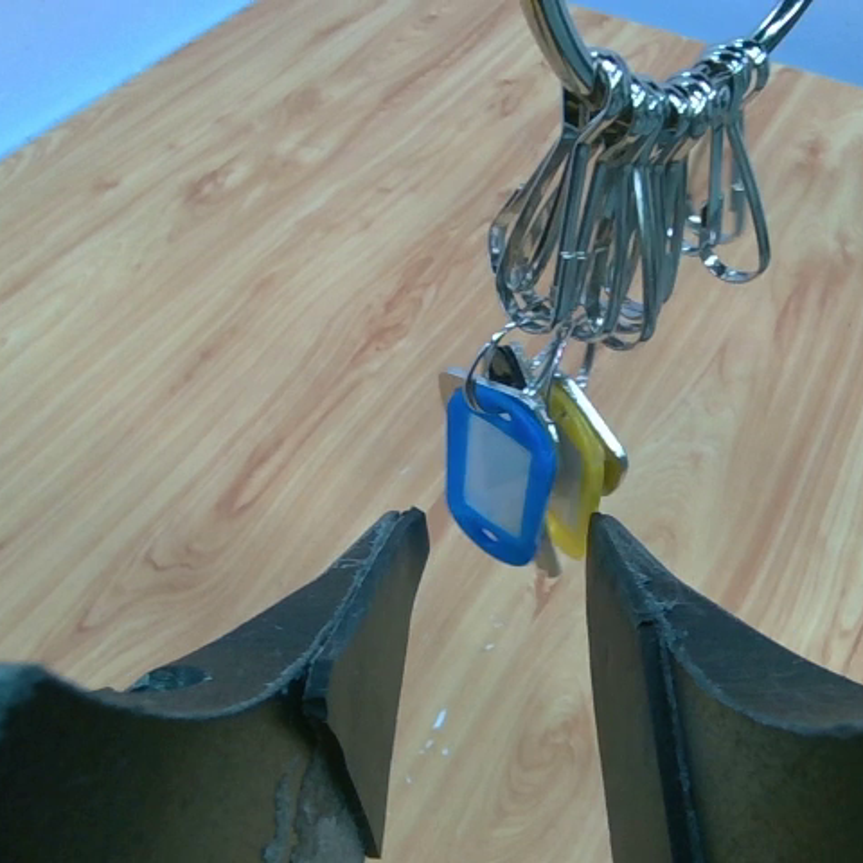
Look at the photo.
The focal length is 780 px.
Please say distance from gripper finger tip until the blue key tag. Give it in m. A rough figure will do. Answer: 0.01m
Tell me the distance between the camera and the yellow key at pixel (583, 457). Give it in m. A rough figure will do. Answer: 0.14m
